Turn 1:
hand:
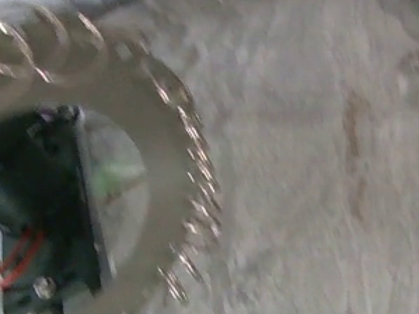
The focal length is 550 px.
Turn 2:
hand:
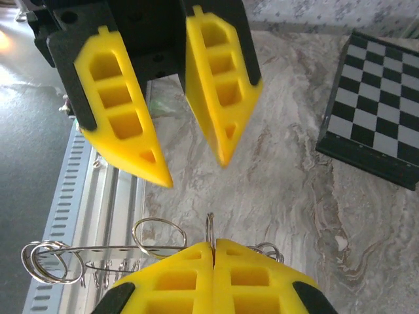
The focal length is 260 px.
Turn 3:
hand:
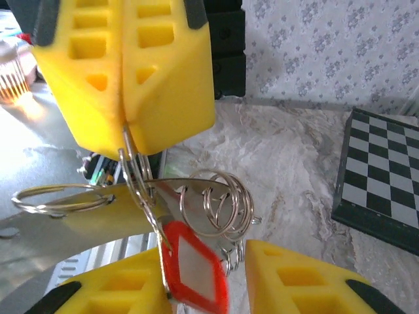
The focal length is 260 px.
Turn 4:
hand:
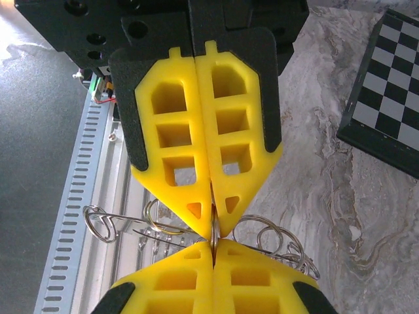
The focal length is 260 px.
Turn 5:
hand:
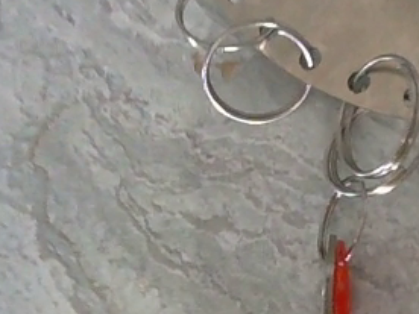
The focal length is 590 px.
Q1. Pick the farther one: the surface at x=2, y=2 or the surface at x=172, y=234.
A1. The surface at x=2, y=2.

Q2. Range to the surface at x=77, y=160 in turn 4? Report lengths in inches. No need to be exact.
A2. 15 inches.

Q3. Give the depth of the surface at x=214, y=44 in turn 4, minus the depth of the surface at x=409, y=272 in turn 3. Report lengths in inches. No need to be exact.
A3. -12 inches.

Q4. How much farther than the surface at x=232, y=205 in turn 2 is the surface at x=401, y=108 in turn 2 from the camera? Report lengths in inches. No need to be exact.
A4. 4 inches.

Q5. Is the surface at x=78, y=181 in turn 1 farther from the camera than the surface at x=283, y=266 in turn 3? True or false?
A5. True.

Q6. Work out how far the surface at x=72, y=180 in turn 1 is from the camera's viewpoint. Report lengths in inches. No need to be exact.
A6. 18 inches.

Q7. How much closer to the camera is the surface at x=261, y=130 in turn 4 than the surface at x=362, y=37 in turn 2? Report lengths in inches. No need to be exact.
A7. 20 inches.

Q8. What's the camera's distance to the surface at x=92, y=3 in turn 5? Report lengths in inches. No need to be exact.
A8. 6 inches.

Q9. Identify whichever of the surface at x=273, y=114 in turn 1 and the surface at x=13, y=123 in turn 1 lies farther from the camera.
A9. The surface at x=273, y=114 in turn 1.

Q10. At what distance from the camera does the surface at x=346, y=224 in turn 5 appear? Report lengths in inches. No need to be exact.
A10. 5 inches.

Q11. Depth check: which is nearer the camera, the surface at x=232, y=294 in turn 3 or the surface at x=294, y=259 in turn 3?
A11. The surface at x=294, y=259 in turn 3.

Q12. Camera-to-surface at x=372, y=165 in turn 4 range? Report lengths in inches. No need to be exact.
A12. 17 inches.

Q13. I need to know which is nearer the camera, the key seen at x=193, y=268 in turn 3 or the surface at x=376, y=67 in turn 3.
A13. The key seen at x=193, y=268 in turn 3.

